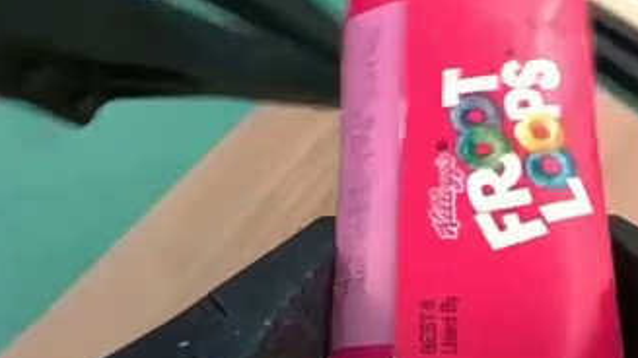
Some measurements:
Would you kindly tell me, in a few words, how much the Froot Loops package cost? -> Sorry, I can't tell its price
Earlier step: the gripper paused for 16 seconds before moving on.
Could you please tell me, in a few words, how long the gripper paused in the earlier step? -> 16 seconds
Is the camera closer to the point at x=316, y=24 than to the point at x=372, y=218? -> Nope
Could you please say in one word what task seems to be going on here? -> Grasping
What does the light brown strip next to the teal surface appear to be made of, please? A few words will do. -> It looks like wood
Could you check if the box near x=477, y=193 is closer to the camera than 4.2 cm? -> Nope
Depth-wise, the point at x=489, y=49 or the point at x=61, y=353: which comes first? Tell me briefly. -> Closer: the point at x=489, y=49
